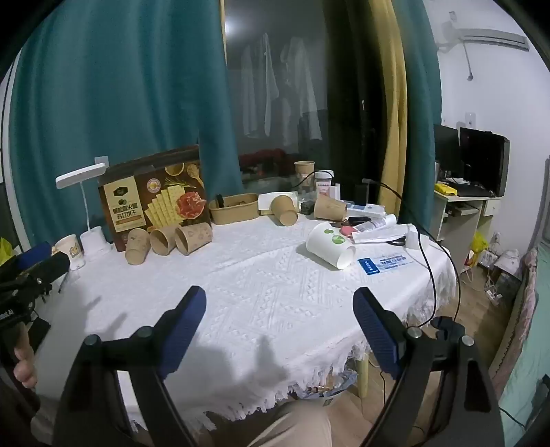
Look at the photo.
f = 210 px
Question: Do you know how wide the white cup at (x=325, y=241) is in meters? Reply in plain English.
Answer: It measures about 0.060 m.

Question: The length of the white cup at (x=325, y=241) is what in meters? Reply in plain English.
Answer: I'd put the white cup at (x=325, y=241) at 0.104 m.

